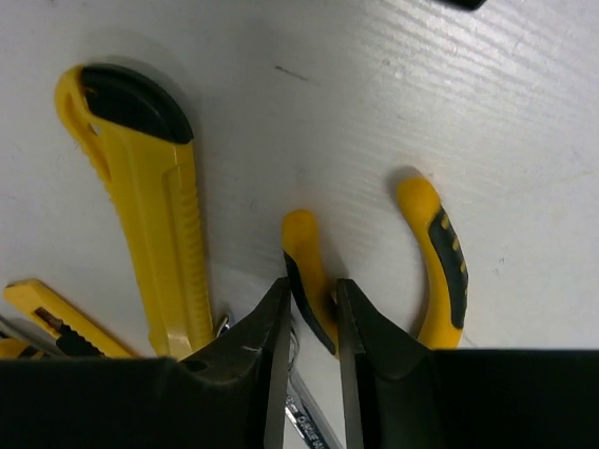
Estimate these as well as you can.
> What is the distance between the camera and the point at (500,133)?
I'd say 0.117 meters.
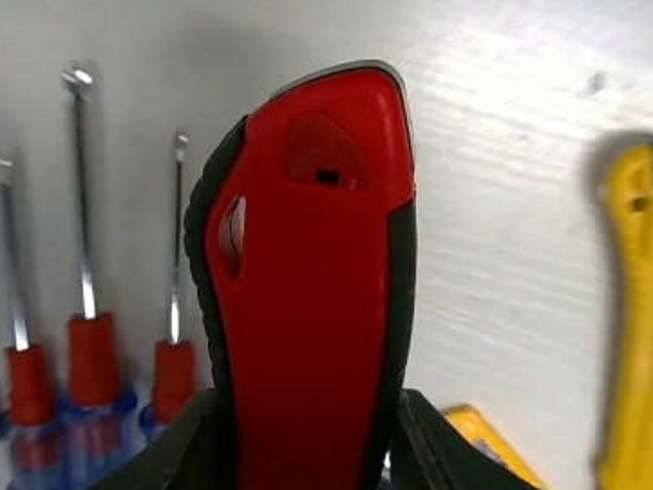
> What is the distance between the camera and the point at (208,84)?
I'd say 0.189 meters.
